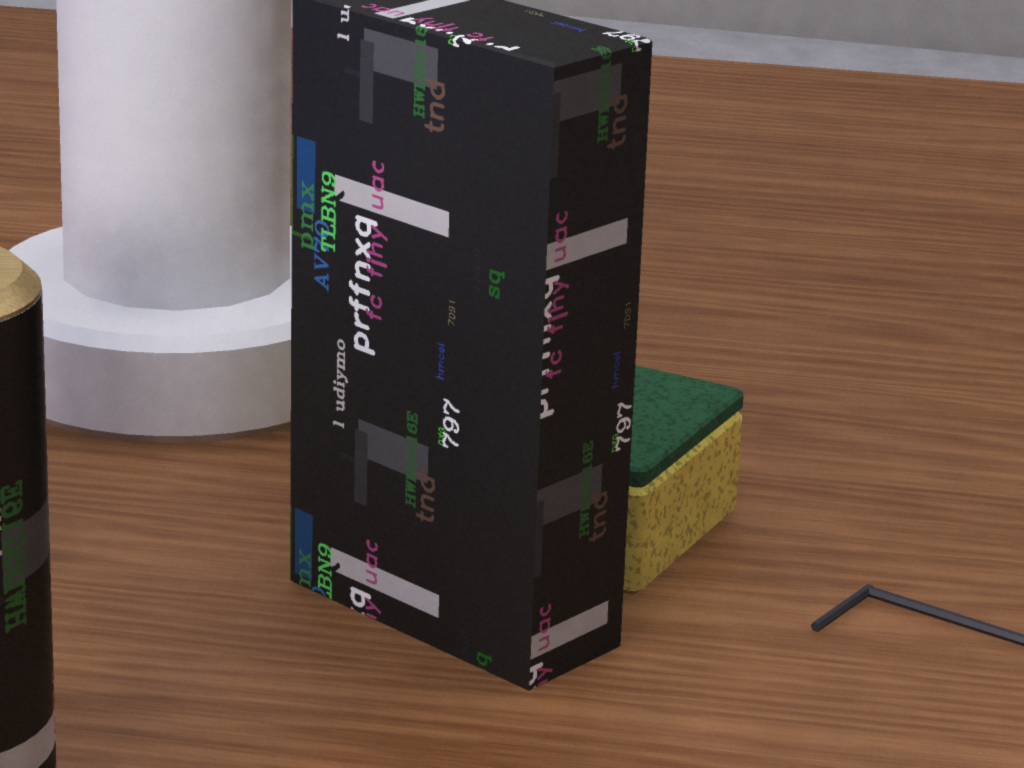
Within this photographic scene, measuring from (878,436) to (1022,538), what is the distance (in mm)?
80

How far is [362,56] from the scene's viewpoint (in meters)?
0.716

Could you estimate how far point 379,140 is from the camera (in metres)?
0.719

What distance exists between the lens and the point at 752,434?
89.7 centimetres

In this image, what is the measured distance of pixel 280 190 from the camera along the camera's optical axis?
35.20 inches

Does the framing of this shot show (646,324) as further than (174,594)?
Yes

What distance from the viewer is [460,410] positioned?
724 mm

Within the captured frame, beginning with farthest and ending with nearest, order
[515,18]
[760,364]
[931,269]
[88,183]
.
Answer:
1. [931,269]
2. [760,364]
3. [88,183]
4. [515,18]

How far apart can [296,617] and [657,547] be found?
0.102m

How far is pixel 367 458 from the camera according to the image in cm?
75.3

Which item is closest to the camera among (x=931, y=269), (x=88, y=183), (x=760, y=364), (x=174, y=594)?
(x=174, y=594)

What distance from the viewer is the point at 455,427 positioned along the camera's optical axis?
0.727 meters

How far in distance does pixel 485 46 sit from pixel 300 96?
6.9 cm

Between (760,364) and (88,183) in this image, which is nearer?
(88,183)

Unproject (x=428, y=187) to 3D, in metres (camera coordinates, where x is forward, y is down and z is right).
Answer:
(0.712, -0.049, -0.021)

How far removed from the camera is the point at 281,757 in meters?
0.699

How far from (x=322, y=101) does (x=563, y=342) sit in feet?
0.296

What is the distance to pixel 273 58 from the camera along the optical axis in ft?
2.863

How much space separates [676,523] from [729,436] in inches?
1.46

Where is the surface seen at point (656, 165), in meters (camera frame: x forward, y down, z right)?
(1.152, -0.088, 0.058)

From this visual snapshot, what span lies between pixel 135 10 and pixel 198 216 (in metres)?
0.066

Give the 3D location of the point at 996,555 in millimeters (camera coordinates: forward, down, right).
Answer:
(820, 49, 138)
